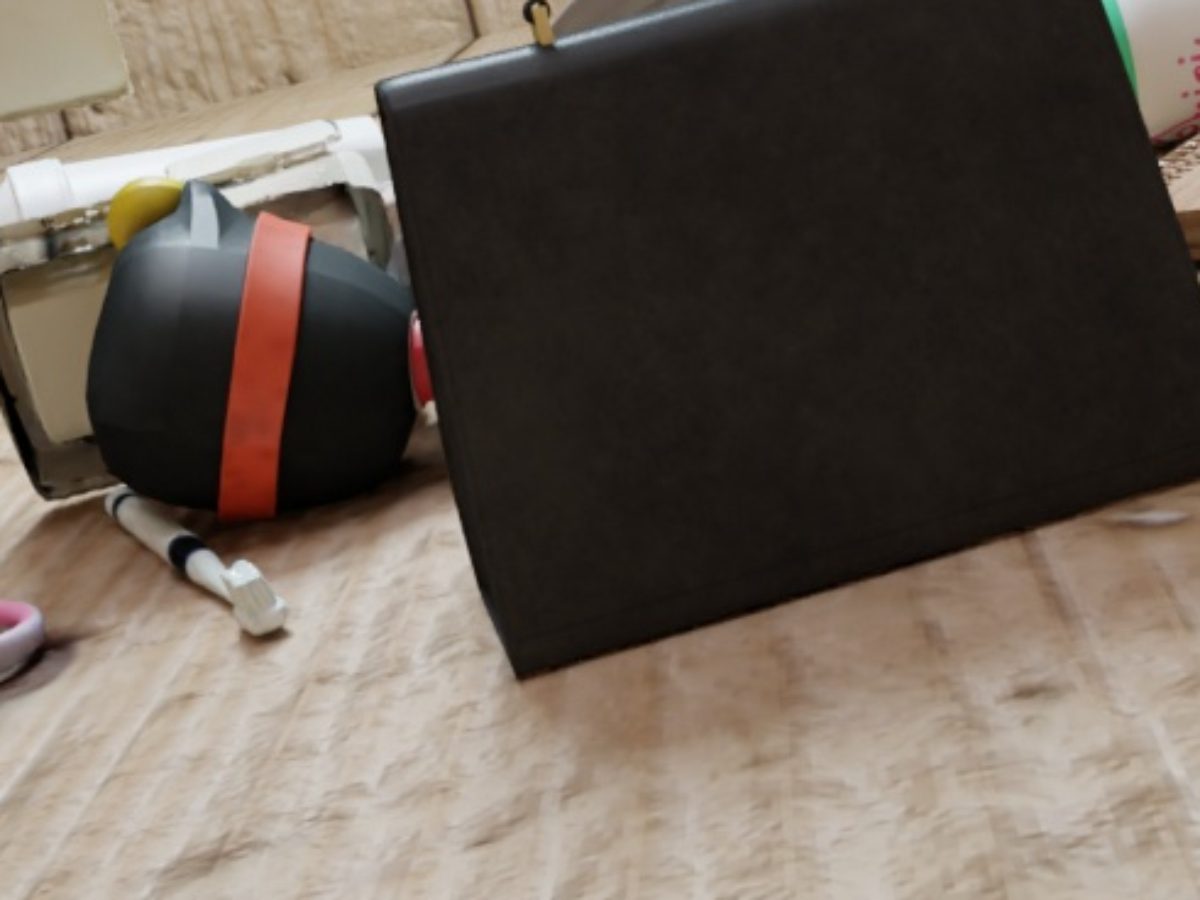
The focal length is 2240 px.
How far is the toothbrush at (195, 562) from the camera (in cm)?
65.8
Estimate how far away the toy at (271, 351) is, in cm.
69.8
